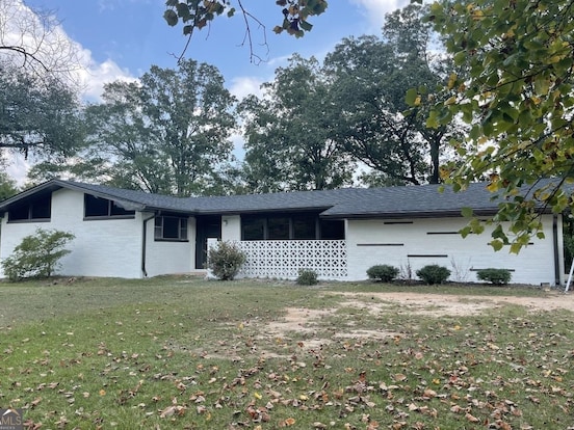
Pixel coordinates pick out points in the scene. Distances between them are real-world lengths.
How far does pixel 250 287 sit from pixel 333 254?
11.7 feet

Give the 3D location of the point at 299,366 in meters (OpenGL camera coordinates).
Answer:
(0.14, -1.65, -4.66)

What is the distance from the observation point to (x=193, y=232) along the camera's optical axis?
1860 cm

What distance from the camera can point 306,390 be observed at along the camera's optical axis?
401 cm

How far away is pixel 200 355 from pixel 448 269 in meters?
10.1

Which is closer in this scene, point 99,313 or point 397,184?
point 99,313

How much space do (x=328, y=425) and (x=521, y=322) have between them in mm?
5090

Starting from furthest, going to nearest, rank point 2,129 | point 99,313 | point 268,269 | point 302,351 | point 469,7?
point 268,269 → point 2,129 → point 99,313 → point 302,351 → point 469,7

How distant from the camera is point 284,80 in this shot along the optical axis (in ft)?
103

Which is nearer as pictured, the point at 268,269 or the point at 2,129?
the point at 2,129

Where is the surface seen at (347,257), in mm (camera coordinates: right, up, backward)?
(2080, -1440, -14598)

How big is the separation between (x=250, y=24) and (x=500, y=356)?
4.58 metres

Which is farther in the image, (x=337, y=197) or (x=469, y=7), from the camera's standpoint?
(x=337, y=197)

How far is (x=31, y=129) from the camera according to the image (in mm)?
11835

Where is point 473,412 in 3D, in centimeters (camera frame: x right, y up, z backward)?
(155, -165, -354)

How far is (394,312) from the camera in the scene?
26.8 feet

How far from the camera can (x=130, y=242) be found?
15.8 meters

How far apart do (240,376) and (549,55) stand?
12.3 feet

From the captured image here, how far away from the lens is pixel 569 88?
7.82 feet

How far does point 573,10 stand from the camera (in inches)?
101

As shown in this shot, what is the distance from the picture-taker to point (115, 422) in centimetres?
337

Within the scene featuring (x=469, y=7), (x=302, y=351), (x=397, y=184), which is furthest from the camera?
(x=397, y=184)

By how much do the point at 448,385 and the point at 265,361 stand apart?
194 centimetres
